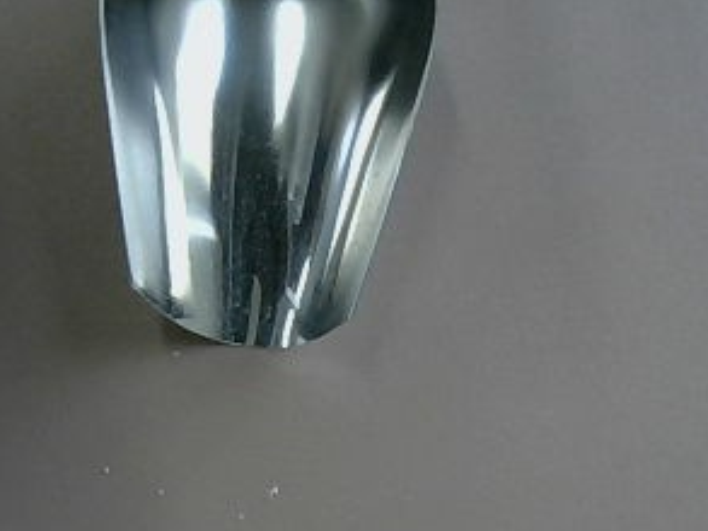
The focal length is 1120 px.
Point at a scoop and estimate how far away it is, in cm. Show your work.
Position in the image: (269, 85)
Opposite edges: (107, 96), (419, 96)
Size in pixels = 419 - 107 = 312 px
Real size ≈ 9.1 cm
Depth = focal length × real size / size in pixels = 1120 × 9.1 / 312 = 32.7 cm
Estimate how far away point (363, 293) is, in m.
0.36
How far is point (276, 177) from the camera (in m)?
0.34
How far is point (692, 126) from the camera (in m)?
0.36
